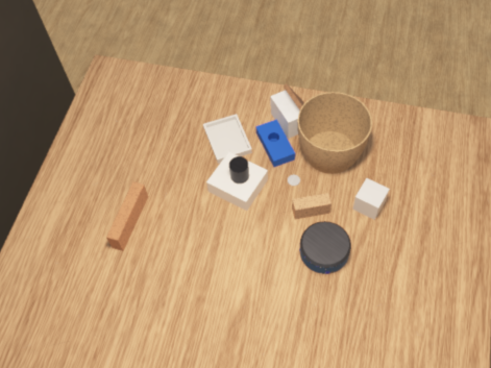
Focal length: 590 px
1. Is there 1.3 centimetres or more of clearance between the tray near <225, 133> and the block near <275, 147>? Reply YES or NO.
YES
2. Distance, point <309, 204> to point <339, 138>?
17.7 centimetres
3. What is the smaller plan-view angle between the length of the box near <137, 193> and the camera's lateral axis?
72°
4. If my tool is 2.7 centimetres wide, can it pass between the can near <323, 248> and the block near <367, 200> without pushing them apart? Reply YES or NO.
YES
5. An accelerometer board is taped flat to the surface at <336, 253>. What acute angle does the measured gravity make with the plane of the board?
90°
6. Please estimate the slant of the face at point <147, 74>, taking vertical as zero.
90°
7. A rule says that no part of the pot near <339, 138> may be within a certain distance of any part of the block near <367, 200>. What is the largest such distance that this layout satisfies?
4.0 centimetres
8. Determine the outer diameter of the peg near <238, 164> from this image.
3.4 centimetres
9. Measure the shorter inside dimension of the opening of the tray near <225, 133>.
6.0 centimetres
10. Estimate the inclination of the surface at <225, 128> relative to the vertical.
89°
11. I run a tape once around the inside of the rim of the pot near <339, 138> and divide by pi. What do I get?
12.4 centimetres
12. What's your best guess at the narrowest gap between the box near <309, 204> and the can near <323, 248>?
2.8 centimetres
